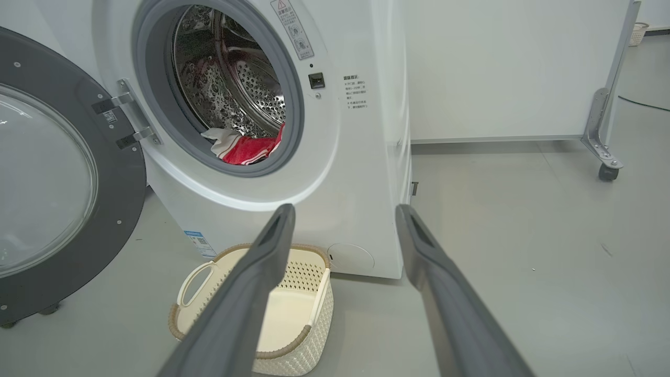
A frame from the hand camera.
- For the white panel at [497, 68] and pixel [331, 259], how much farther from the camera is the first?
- around 17.8 centimetres
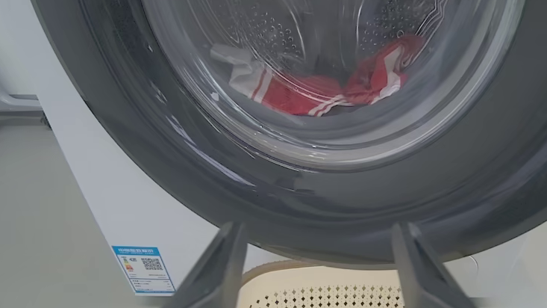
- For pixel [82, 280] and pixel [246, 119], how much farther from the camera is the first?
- around 20.6 centimetres
